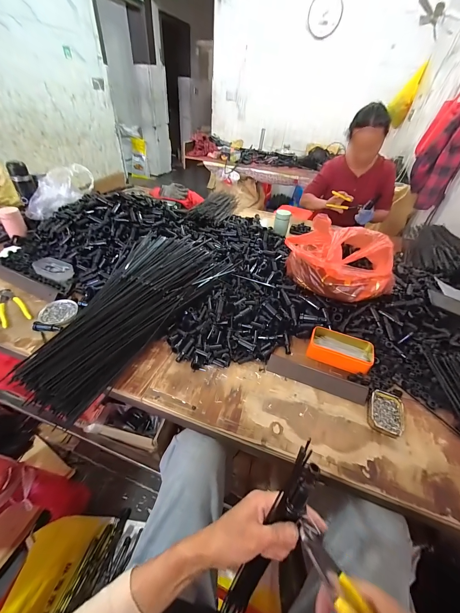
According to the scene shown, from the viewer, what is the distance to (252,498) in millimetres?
322

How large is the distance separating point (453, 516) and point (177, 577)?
42.9 cm

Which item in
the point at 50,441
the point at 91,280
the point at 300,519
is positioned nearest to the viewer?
the point at 300,519

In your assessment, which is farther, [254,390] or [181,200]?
[181,200]

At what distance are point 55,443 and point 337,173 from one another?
6.029 feet

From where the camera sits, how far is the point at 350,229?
0.65 m

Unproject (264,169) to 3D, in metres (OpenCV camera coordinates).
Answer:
(0.295, -1.168, 2.105)

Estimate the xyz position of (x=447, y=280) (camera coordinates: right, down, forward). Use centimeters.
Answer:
(74.1, -9.0, 84.1)

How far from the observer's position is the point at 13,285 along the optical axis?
73.6cm

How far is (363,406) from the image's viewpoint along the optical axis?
0.52 meters

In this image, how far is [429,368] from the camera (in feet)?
1.89

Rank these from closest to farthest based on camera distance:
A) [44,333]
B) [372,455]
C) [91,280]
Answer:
[372,455]
[44,333]
[91,280]

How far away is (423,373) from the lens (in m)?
0.57

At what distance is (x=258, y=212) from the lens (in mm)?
1283

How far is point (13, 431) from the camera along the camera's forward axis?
1.05 meters

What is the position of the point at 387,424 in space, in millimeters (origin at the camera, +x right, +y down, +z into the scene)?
(315, 235, 493)

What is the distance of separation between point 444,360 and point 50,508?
4.383ft

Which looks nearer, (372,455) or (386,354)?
(372,455)

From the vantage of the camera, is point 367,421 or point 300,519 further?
point 367,421

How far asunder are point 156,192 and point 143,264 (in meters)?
0.88

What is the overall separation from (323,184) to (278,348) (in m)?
1.09

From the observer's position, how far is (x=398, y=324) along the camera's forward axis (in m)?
0.65

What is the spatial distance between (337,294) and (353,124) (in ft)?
2.99
